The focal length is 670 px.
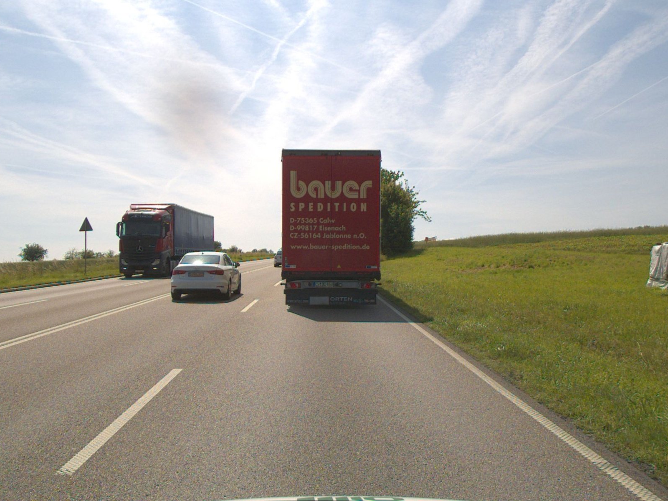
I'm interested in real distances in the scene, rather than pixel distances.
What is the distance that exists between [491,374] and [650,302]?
10.9m

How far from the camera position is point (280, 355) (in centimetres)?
964

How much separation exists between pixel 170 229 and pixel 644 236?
4911 cm

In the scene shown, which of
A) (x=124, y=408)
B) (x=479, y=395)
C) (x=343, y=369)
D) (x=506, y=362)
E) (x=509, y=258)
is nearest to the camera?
(x=124, y=408)

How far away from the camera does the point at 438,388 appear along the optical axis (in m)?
7.56

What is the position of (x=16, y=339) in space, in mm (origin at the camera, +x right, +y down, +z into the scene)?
(-5328, 1429, 11189)

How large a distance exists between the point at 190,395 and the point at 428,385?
8.66ft

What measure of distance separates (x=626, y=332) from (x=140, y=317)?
985 centimetres

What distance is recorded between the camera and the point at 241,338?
450 inches

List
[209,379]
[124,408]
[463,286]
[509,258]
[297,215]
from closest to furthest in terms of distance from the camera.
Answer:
[124,408], [209,379], [297,215], [463,286], [509,258]

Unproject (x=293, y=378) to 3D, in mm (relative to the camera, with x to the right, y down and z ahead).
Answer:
(-480, 1435, 7904)

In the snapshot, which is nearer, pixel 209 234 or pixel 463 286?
pixel 463 286

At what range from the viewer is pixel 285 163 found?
16.9 meters

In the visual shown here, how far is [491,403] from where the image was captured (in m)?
6.79

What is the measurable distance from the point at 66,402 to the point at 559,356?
614cm

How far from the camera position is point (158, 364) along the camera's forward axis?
8847 millimetres

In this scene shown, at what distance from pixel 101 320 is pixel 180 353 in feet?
17.1

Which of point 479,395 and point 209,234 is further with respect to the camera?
point 209,234

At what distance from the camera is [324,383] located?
25.0ft

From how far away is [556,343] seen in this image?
1034cm

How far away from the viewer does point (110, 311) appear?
53.6 ft

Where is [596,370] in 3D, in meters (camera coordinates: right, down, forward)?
(3.14, 1.38, 8.18)

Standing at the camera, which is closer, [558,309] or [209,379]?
[209,379]
